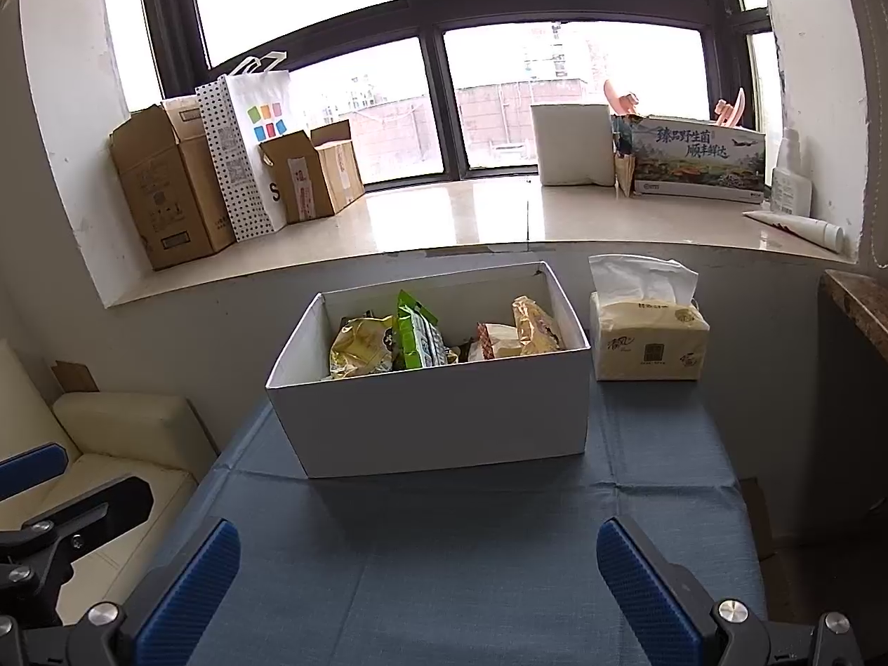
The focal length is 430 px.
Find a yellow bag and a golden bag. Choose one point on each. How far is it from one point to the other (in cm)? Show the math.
Yellow bag: pixel (363, 344), depth ≈ 44.5 cm
Golden bag: pixel (535, 326), depth ≈ 38.5 cm
Offset in the image plane ≈ 16.5 cm
Depth offset = 44.5 − 38.5 = 6.0 cm
Distance = √(offset in the image plane² + depth offset²) = √(16.5² + 6.0²) = 17.6 cm
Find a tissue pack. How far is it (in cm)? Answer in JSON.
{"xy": [647, 333], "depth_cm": 42.4}
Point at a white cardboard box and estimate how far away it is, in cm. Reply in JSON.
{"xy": [444, 417], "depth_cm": 38.1}
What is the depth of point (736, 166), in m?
0.58
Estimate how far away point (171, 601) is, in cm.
6.9
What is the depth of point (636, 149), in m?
0.64
